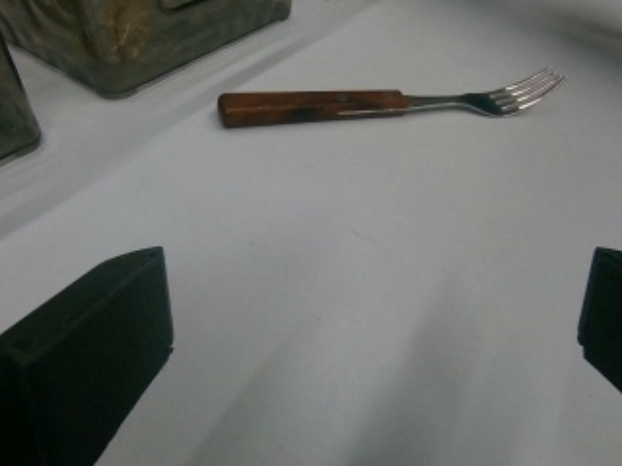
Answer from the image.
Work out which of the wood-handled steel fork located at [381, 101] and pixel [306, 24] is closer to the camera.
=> the wood-handled steel fork located at [381, 101]
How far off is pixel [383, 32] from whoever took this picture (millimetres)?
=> 295 mm
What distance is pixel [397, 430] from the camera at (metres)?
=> 0.123 m
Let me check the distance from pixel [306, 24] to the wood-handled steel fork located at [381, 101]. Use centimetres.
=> 10.7 cm
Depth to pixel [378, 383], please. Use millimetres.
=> 132 mm
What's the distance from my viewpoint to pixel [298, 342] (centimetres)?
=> 13.8 cm
